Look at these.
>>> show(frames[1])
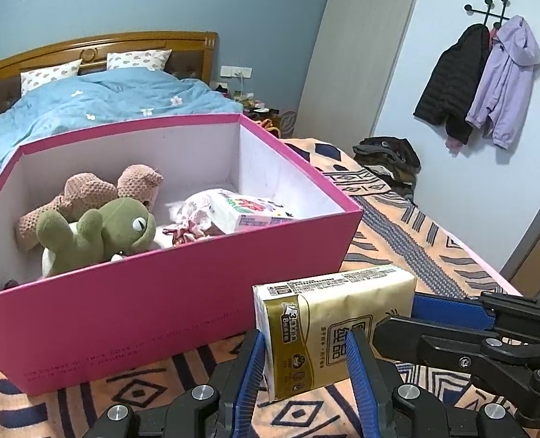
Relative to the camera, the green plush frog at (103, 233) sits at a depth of 8.8 inches.
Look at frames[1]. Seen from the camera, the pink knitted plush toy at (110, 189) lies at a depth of 10.8 inches.
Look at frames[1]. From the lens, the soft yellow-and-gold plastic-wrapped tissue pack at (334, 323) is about 4.4 inches away.
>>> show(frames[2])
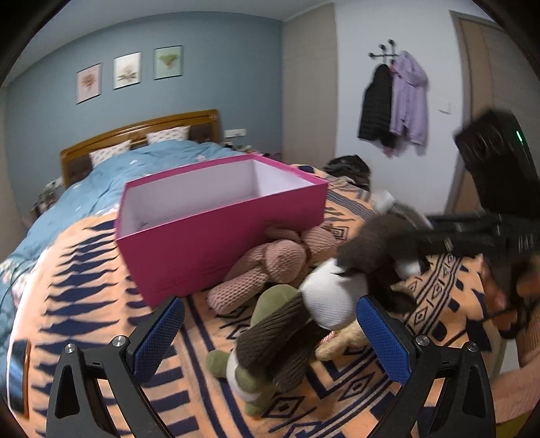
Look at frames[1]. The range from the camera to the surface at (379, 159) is 59.5 inches.
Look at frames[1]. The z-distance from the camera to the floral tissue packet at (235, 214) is 9.5 inches.
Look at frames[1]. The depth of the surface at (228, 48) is 75.5 inches.
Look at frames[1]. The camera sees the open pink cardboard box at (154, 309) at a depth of 6.3 inches.
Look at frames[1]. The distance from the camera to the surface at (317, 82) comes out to 85.9 inches.
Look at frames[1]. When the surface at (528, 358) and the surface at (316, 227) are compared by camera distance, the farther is the surface at (316, 227).
